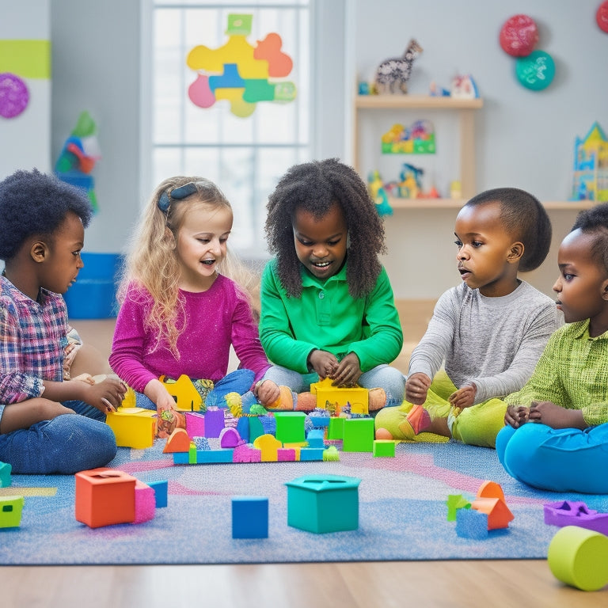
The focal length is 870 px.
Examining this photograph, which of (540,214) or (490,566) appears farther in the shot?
(540,214)

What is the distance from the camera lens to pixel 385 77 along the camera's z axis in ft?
14.4

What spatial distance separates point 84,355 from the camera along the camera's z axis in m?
2.22

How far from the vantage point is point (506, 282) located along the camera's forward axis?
1.98 m

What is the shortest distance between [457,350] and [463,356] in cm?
2

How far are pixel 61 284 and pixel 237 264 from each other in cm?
90

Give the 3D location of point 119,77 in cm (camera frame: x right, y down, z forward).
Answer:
(-115, -141, 539)

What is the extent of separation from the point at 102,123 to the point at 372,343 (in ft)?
12.4

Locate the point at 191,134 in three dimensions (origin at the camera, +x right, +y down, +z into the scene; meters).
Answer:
(-0.72, -1.08, 5.51)

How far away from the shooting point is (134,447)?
1750 millimetres

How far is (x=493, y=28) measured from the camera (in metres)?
4.46

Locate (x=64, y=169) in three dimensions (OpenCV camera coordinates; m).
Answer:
(-1.45, -0.81, 5.22)

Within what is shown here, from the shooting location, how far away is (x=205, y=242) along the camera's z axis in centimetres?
217

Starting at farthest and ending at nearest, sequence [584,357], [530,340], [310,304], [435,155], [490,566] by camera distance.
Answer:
[435,155] > [310,304] > [530,340] > [584,357] > [490,566]

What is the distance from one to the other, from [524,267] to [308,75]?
373 cm

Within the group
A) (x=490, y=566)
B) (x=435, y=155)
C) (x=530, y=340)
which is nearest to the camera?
(x=490, y=566)

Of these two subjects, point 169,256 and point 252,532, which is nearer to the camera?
point 252,532

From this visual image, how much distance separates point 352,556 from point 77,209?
3.21ft

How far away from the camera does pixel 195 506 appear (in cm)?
126

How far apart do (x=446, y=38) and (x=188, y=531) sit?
3.84 meters

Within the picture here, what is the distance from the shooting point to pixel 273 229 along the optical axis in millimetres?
2209

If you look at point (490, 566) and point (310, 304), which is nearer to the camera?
point (490, 566)

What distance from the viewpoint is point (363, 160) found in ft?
14.8
